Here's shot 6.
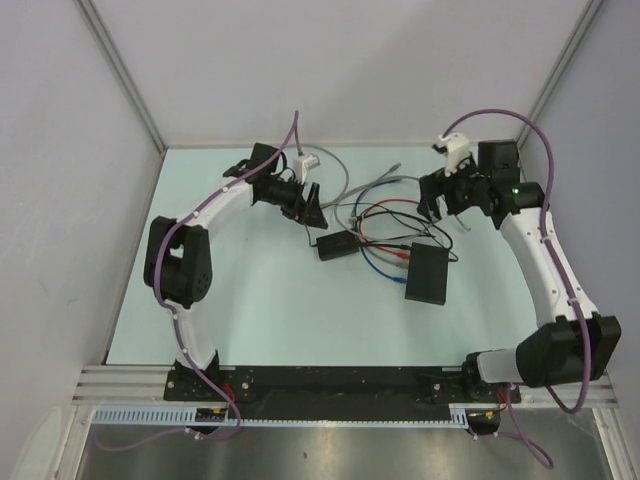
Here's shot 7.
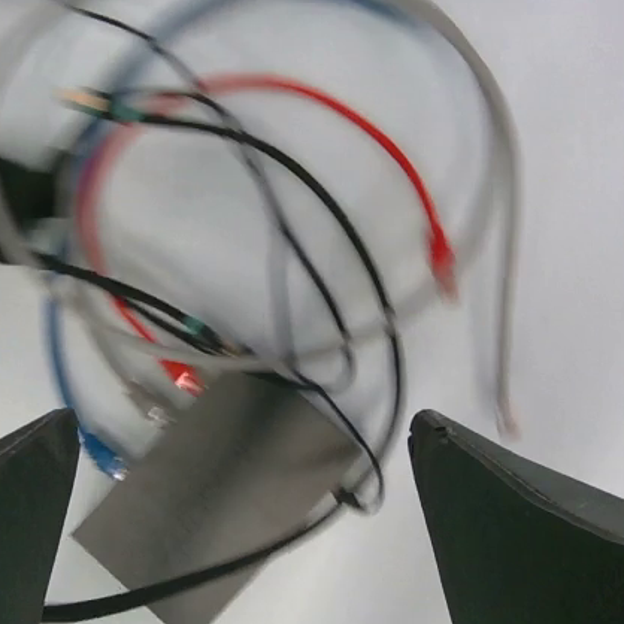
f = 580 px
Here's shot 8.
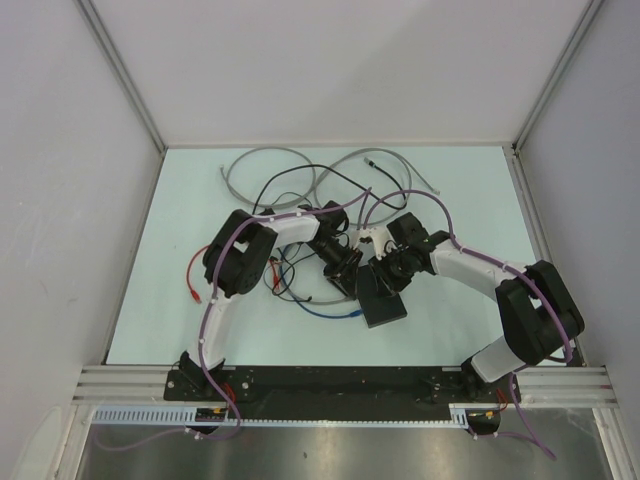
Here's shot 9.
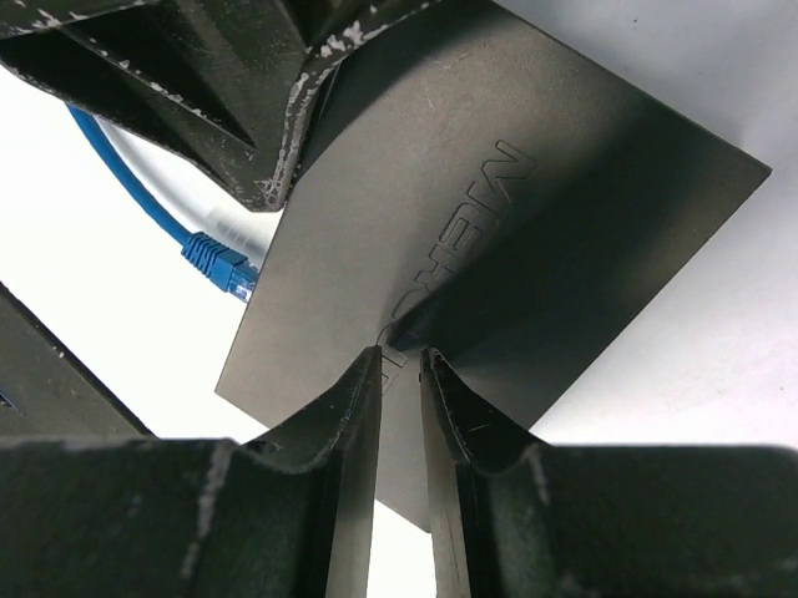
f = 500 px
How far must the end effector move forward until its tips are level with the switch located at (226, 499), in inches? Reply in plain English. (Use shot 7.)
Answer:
Estimated 2.7 inches.
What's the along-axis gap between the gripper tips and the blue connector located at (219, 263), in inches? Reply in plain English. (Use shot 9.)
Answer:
Something like 1.8 inches.
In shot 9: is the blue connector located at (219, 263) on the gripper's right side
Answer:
no
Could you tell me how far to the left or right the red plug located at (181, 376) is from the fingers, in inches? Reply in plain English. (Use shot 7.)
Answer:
That's 1.4 inches left.
